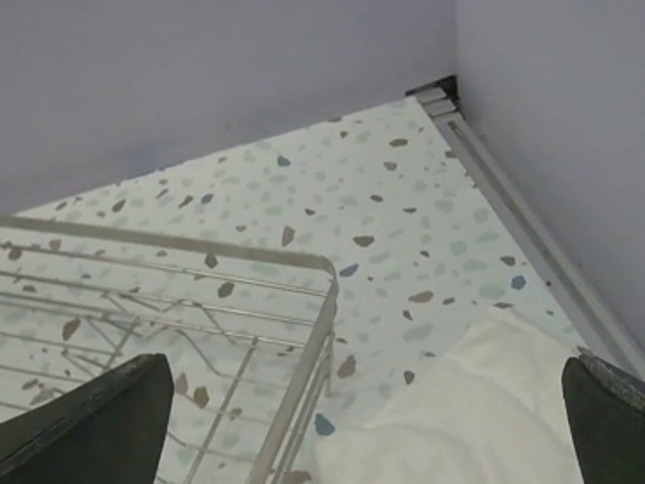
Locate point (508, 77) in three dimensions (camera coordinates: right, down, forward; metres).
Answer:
(0.179, -0.158, 0.661)

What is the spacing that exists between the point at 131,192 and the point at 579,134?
45.3 cm

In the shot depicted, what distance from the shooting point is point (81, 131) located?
74.7 cm

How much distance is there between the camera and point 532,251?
58.3 centimetres

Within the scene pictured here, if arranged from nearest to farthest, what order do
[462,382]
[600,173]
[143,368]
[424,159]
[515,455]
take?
1. [143,368]
2. [515,455]
3. [462,382]
4. [600,173]
5. [424,159]

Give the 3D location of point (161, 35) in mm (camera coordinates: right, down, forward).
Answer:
(-158, -203, 702)

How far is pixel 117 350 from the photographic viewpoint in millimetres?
582

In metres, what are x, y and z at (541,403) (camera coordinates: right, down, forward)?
(0.148, 0.109, 0.449)

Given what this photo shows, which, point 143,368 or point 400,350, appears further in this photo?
point 400,350

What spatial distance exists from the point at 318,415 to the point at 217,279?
7.05 inches

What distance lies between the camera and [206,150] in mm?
790

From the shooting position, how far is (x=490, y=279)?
564 millimetres

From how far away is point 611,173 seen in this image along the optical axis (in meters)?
0.512

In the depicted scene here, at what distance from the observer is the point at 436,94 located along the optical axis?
798mm

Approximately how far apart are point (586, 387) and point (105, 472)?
90mm

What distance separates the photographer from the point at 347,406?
1.641ft

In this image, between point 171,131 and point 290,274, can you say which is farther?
point 171,131

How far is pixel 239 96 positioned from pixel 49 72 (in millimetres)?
189

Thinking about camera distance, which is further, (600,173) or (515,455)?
(600,173)

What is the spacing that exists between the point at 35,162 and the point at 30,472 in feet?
2.376

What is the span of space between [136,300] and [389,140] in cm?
30.5

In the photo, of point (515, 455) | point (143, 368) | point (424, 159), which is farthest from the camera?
point (424, 159)

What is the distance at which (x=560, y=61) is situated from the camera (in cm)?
54.9
